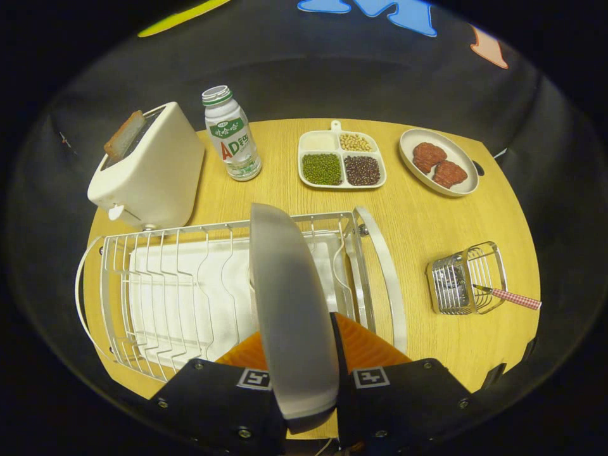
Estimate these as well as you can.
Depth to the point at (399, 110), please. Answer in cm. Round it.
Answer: ~47 centimetres.
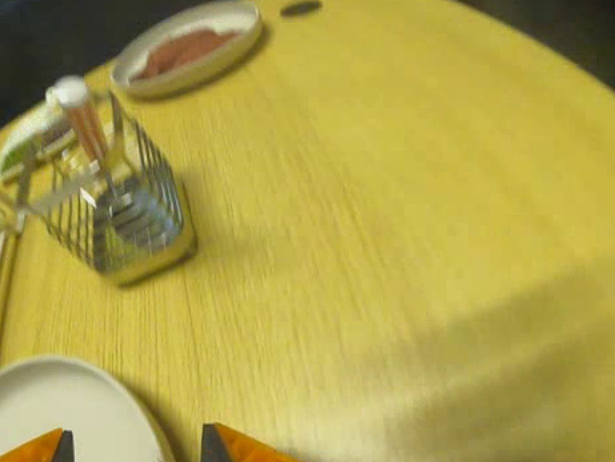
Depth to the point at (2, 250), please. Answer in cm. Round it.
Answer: ~35 centimetres.
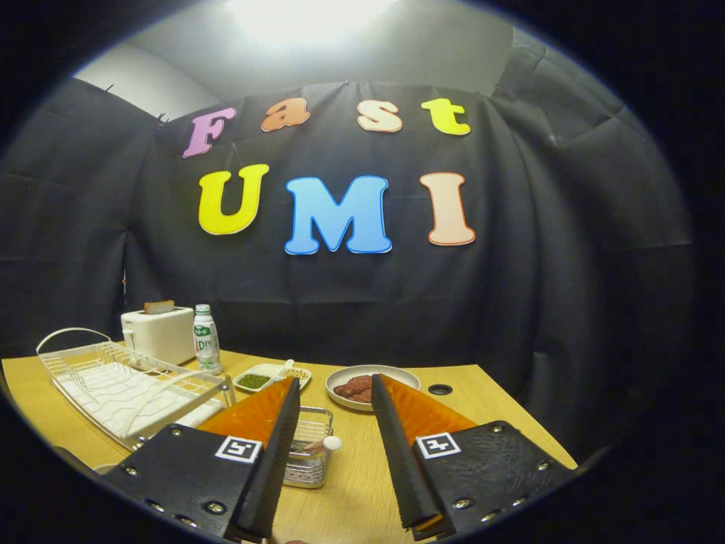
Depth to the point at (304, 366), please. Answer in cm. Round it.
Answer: ~63 centimetres.
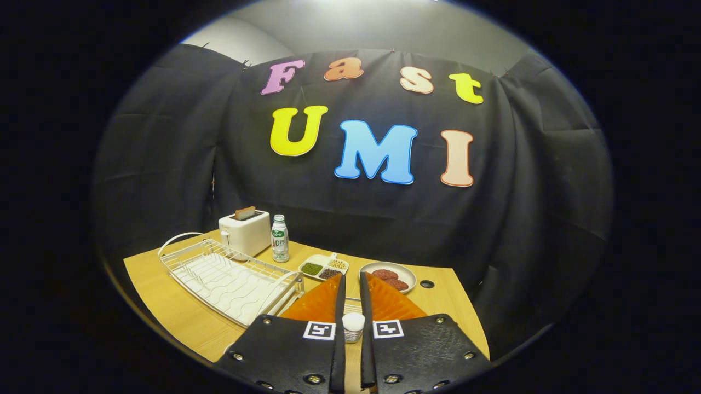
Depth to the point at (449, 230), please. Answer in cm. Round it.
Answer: ~75 centimetres.
